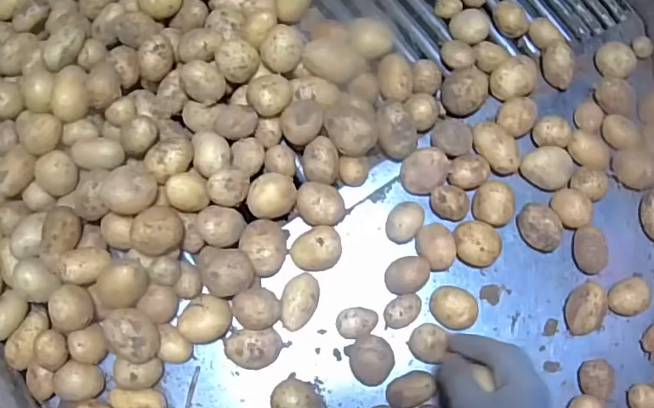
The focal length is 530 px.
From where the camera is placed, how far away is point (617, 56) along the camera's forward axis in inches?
23.47

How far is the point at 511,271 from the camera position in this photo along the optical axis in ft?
1.847

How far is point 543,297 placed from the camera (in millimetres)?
553

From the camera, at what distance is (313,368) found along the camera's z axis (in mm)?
520

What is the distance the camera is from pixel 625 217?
572mm

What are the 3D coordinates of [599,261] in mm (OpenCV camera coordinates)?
(311, 57, 540)

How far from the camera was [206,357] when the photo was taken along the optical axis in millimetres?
519

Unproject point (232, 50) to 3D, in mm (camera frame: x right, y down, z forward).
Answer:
(-99, -163, 529)

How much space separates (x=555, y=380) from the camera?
0.524m

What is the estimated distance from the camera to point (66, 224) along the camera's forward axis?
487 mm

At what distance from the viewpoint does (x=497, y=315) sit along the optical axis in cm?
54.9

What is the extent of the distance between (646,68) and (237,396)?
0.698 m

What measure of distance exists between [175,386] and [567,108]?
57.3 cm

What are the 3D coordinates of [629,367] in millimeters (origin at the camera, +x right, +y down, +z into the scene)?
(364, 184, 530)
